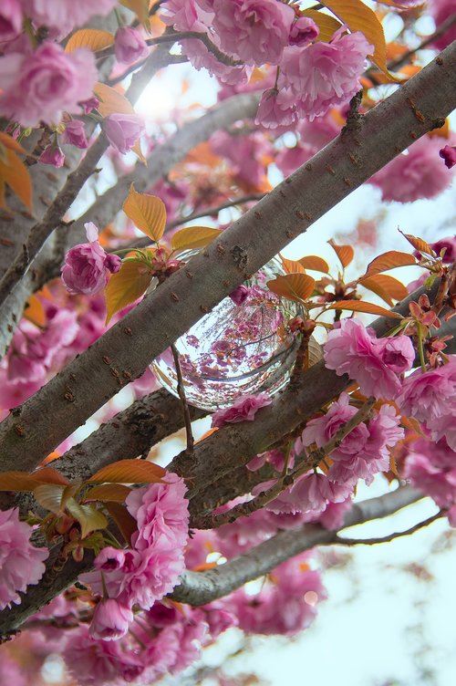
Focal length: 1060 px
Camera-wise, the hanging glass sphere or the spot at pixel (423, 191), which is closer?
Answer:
Between the hanging glass sphere and the spot at pixel (423, 191), the lens is nearest to the hanging glass sphere.
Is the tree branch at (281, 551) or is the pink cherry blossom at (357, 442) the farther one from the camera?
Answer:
Between the tree branch at (281, 551) and the pink cherry blossom at (357, 442), the one lying at greater depth is the tree branch.
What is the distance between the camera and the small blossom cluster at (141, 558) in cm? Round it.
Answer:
The distance from the camera to the small blossom cluster at (141, 558) is 61 centimetres.
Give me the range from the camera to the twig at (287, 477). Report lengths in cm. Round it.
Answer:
The z-distance from the camera to the twig at (287, 477) is 67 centimetres.
